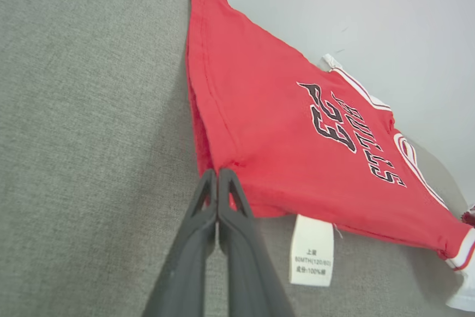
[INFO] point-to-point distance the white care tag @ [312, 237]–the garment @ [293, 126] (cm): 11.0
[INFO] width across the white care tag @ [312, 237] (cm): 2.2
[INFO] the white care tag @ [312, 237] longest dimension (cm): 3.1
